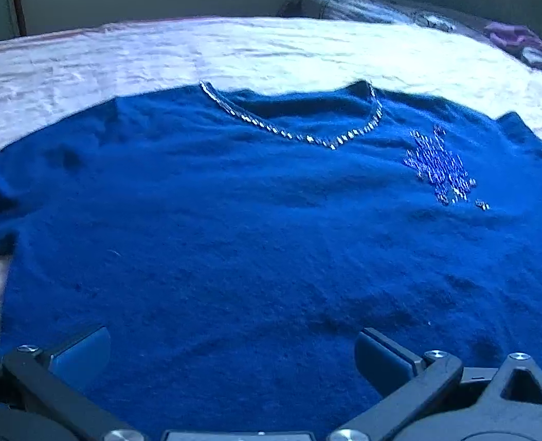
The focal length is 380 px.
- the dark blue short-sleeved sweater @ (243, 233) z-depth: 22cm.
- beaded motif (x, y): (441, 172)
